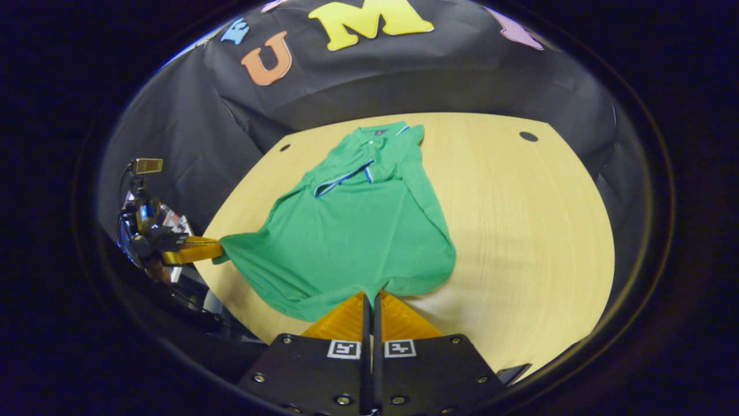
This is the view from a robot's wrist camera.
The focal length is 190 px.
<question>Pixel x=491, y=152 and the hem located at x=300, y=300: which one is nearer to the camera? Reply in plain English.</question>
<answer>Between pixel x=491, y=152 and the hem located at x=300, y=300, the lens is nearest to the hem located at x=300, y=300.</answer>
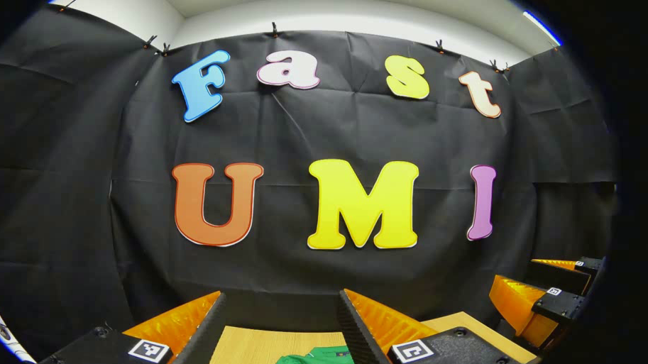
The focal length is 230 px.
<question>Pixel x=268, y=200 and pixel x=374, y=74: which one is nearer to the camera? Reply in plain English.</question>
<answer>Between pixel x=268, y=200 and pixel x=374, y=74, the lens is nearest to pixel x=268, y=200.</answer>
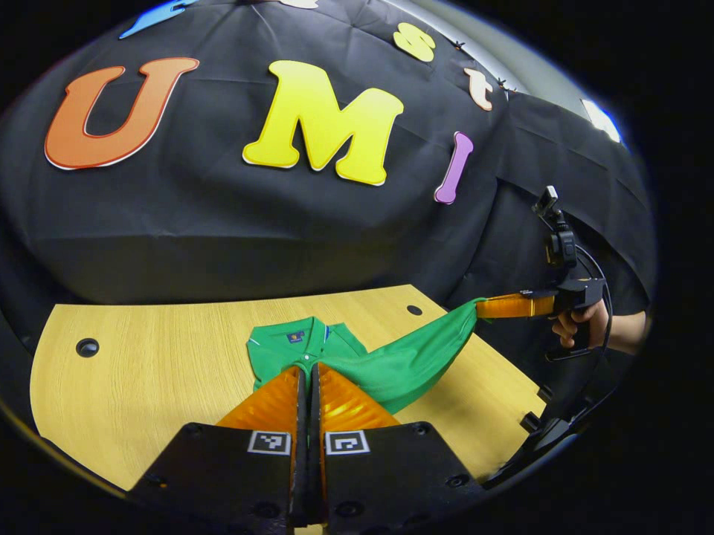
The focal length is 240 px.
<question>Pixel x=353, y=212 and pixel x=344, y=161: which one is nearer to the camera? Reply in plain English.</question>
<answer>Between pixel x=353, y=212 and pixel x=344, y=161, the lens is nearest to pixel x=344, y=161.</answer>
